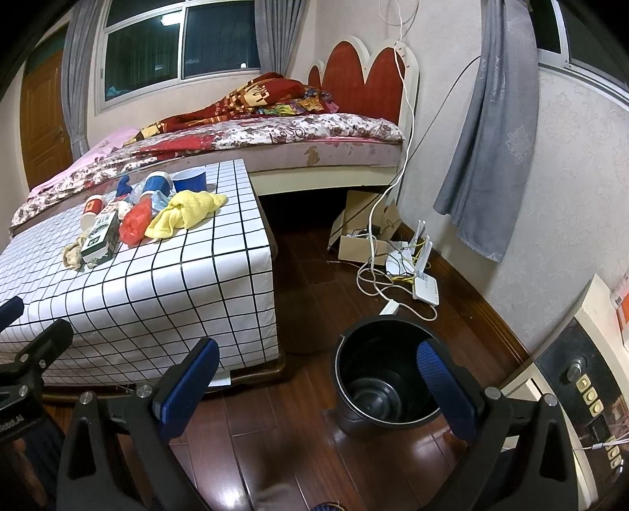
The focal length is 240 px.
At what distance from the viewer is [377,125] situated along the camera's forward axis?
847mm

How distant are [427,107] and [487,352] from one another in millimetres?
997

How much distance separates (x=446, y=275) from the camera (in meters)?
0.911

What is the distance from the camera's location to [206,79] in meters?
1.437

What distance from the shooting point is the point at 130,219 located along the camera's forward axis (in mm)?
301

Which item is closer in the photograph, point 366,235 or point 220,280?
point 220,280

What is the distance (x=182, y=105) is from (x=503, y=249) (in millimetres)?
2376

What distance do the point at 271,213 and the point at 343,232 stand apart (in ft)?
1.479

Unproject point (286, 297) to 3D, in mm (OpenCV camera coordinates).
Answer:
(-106, 93, 834)

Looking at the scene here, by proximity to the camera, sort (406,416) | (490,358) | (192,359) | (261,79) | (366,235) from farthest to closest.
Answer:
(261,79) → (366,235) → (490,358) → (406,416) → (192,359)

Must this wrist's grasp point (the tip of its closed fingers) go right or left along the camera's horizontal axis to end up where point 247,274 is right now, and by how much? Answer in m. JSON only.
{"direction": "left", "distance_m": 0.095}

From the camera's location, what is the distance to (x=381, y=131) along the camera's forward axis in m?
0.854

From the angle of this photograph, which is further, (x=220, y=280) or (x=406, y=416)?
(x=406, y=416)

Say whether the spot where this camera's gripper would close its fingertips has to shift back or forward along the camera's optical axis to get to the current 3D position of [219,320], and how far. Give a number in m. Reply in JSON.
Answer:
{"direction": "forward", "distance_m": 0.224}

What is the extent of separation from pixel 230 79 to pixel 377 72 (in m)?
1.406

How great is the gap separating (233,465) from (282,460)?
4.63 inches

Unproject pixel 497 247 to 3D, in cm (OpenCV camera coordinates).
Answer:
(48.8, -6.3, 51.8)

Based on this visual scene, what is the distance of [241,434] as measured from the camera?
0.469m

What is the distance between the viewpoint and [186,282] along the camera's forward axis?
0.283m

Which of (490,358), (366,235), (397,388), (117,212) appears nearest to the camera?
(117,212)

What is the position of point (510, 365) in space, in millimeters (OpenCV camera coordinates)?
(685, 336, 601)

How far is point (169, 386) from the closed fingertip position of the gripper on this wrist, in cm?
8.2

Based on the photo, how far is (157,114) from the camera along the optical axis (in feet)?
4.676

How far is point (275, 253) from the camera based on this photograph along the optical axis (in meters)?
0.335

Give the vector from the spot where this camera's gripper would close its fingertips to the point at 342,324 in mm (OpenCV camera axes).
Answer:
(80, 134, 628)

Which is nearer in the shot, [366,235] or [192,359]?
[192,359]

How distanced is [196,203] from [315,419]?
1.771ft
